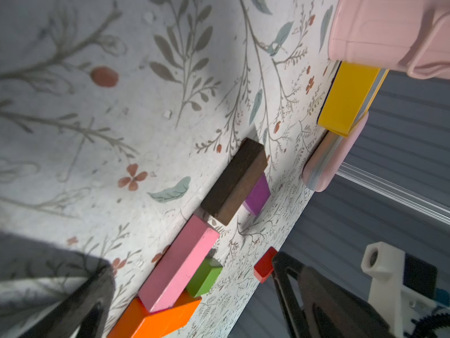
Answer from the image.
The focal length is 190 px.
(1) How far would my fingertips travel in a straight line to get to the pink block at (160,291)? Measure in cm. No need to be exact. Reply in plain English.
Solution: The gap between the jaw tips and the pink block at (160,291) is about 4 centimetres.
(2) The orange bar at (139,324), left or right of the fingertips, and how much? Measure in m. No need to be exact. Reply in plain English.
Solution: Seen from the wrist camera, the orange bar at (139,324) is offset from the fingertips by 0.04 metres left.
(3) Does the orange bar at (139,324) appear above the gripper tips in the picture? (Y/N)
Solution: N.
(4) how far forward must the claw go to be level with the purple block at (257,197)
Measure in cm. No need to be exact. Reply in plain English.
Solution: The fingertips would draw even with the purple block at (257,197) after a forward move of 9 centimetres.
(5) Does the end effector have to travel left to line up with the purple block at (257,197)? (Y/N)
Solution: N
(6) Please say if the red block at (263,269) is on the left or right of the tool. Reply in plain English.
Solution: Relative to my fingers, the red block at (263,269) is on my right.
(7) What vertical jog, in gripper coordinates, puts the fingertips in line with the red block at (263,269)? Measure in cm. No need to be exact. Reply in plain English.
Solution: The gripper's vertical error to the red block at (263,269), expressed in its own frame, is 8 centimetres down.
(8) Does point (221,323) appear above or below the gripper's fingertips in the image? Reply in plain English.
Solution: Point (221,323) appears below the gripper's fingertips in the image.
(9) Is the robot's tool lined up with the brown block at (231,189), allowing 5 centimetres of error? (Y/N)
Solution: Y
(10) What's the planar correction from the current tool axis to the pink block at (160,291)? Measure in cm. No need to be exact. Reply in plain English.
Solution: To center the pink block at (160,291) on the tool axis, the gripper moves 3 centimetres left and 3 centimetres down.
